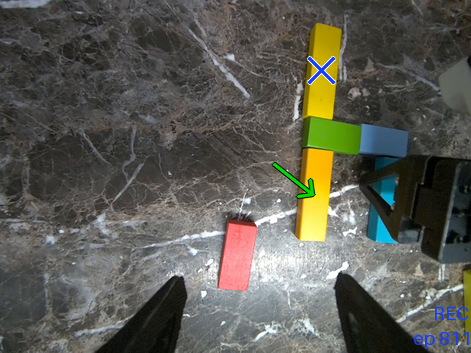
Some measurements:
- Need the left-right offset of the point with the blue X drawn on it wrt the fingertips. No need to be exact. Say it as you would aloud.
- Seven centimetres right
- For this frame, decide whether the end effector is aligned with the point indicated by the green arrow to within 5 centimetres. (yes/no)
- No
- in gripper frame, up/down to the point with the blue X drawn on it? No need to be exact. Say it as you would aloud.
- Eight centimetres up
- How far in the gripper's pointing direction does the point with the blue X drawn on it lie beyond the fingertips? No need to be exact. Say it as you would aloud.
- Seventeen centimetres
